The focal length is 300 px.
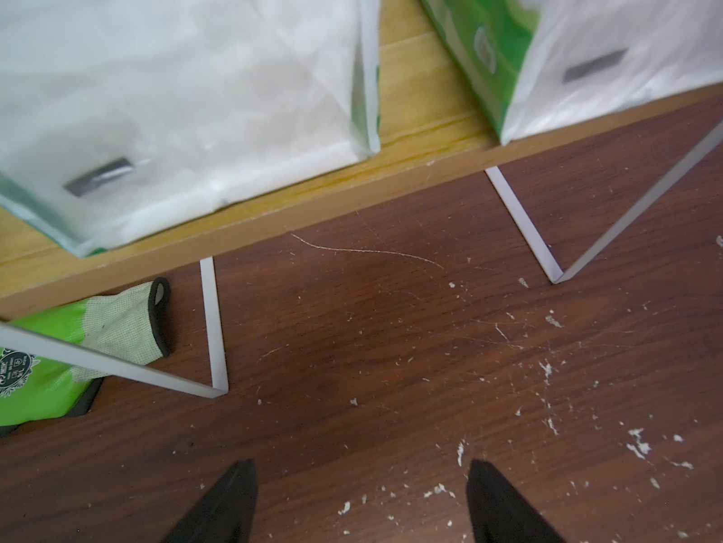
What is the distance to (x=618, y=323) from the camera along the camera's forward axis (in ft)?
0.781

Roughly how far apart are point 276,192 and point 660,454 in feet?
0.933

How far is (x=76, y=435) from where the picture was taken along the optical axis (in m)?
0.219

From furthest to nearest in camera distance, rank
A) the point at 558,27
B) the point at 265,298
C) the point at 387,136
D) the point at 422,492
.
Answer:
the point at 265,298 > the point at 422,492 > the point at 387,136 > the point at 558,27

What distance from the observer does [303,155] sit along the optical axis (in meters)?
0.083

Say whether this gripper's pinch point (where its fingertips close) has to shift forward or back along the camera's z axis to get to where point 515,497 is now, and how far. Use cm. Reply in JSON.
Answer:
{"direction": "back", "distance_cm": 1.9}

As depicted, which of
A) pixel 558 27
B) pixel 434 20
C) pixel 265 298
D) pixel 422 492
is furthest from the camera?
pixel 265 298

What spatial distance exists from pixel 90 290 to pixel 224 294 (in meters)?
0.169

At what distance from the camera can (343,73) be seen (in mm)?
71

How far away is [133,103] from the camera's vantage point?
0.061m

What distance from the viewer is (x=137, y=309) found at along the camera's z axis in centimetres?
23.6

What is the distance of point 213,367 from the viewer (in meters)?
0.234

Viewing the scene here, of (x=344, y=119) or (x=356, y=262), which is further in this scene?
(x=356, y=262)

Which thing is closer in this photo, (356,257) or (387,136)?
(387,136)

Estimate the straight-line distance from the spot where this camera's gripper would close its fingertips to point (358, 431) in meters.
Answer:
0.130

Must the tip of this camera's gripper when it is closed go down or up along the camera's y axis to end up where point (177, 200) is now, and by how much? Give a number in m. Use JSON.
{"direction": "up", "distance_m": 0.074}

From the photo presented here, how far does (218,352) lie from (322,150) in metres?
0.208

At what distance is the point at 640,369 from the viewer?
22.3 centimetres

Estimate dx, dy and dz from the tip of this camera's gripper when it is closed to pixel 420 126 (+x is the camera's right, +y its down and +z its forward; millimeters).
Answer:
(22, -101, 12)

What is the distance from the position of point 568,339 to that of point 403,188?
8.23 inches

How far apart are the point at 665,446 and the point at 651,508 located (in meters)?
0.039

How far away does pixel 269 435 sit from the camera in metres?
0.213

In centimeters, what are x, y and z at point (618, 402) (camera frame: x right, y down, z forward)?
(18.1, 8.7, 21.4)

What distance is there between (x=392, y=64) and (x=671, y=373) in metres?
0.275

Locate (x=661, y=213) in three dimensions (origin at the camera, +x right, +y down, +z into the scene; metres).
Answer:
(0.261, -0.047, 0.276)

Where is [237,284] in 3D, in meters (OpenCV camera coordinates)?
(-0.110, 0.012, 0.264)
